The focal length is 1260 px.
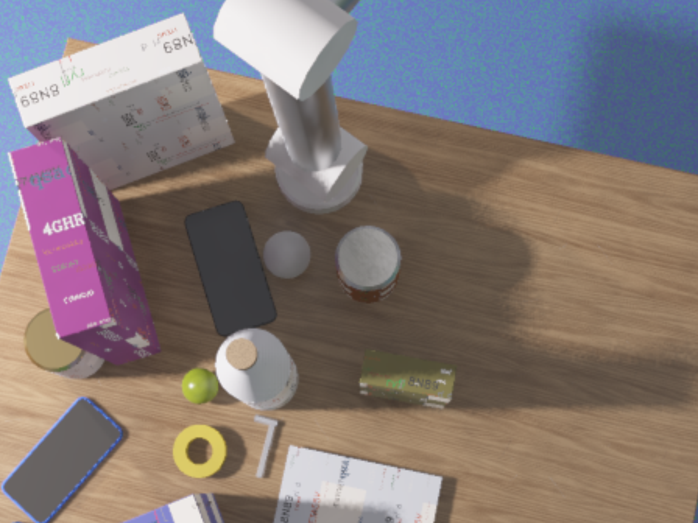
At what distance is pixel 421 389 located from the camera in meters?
1.320

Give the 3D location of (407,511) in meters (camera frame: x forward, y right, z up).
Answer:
(1.458, 0.067, -0.288)

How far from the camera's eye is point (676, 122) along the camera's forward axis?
240.7cm

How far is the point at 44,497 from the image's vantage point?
1.473 metres

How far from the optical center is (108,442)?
58.37 inches

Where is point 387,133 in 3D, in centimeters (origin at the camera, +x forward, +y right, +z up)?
(155.0, 4.7, 15.8)

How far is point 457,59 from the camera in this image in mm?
2436

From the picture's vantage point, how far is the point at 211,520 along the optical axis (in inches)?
53.93

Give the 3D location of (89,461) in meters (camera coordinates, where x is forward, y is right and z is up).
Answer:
(1.479, -0.306, -0.237)

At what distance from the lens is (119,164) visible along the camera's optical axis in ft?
4.788

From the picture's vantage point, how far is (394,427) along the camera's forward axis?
1.488m

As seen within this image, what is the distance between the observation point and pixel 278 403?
4.726 ft

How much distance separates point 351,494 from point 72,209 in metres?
0.479

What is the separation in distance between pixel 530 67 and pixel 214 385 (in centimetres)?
120.5

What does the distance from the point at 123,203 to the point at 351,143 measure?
31.2cm
